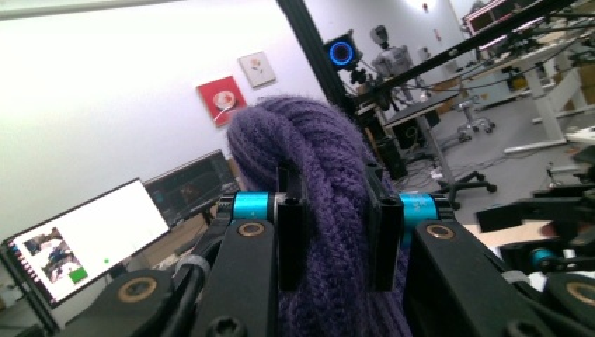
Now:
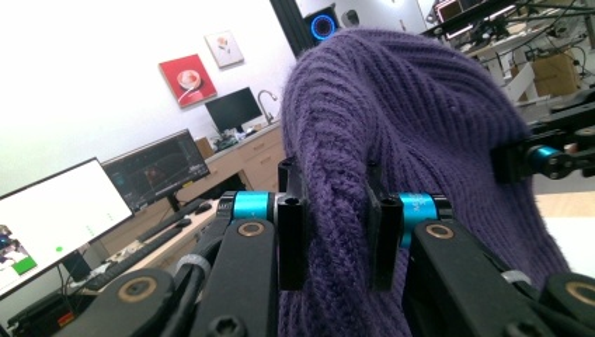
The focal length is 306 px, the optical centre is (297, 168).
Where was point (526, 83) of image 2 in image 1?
[572, 91]
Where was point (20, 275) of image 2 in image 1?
[74, 283]
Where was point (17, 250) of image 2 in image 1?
[72, 261]
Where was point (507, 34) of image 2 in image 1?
[537, 46]
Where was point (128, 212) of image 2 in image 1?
[166, 228]
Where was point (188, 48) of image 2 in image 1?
[223, 70]
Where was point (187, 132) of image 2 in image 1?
[220, 152]
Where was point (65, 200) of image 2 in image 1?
[111, 216]
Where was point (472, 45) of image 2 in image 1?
[507, 55]
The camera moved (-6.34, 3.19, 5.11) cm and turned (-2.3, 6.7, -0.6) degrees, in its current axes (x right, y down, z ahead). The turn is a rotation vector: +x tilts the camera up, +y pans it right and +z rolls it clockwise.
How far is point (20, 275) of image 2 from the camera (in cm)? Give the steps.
Same point in image 1: (74, 283)
Lens distortion: small
Corrected for the turn = (74, 283) rotated by (2.3, -6.7, 0.6) degrees = (17, 277)
Parallax in x = 17 - 20 = -3 px, too small to triangulate
Depth by eye ≈ 124.3 cm
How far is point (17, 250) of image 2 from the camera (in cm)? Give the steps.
Same point in image 1: (72, 261)
Lens distortion: small
Corrected for the turn = (72, 261) rotated by (2.3, -6.7, 0.6) degrees = (14, 254)
Parallax in y = 254 - 250 = 4 px, too small to triangulate
Depth by eye ≈ 125.1 cm
